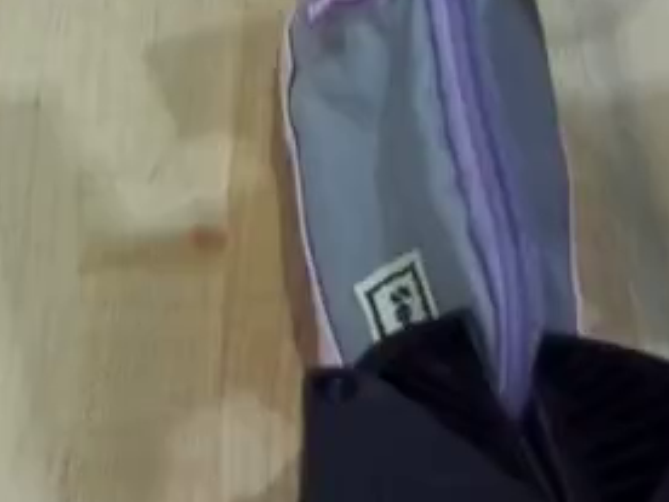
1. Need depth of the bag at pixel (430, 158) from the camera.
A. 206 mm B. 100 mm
A. 206 mm
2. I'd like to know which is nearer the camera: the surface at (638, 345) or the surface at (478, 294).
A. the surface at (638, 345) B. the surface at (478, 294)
B. the surface at (478, 294)
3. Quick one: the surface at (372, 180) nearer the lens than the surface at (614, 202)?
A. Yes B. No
A. Yes
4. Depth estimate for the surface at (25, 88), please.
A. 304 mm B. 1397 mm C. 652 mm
A. 304 mm
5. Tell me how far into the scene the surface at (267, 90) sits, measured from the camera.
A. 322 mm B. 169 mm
A. 322 mm
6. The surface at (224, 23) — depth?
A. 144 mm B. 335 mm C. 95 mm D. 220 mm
B. 335 mm
